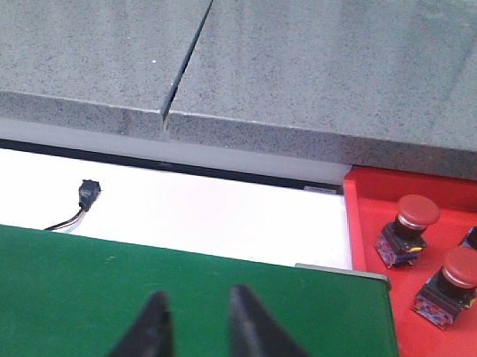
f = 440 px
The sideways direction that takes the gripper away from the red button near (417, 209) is left.
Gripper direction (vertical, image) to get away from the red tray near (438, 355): up.
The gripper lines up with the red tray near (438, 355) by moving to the right.
